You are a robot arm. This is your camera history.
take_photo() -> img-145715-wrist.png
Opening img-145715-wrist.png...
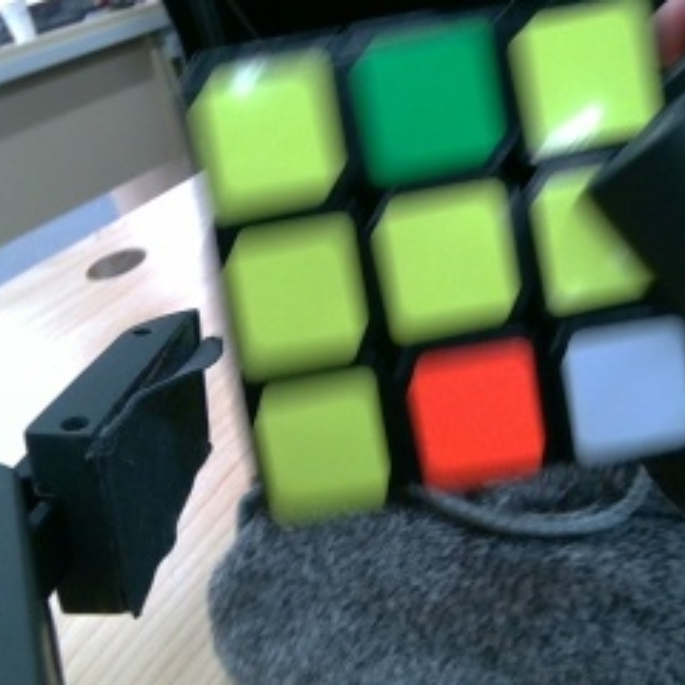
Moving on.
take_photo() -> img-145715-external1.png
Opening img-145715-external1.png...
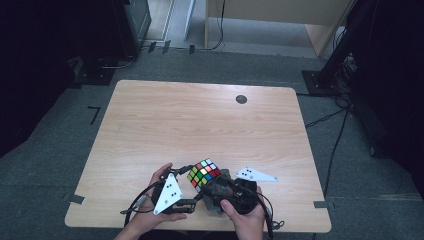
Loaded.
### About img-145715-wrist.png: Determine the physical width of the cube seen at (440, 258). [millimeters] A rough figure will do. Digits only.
14

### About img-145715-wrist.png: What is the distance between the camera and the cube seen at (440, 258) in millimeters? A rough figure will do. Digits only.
65

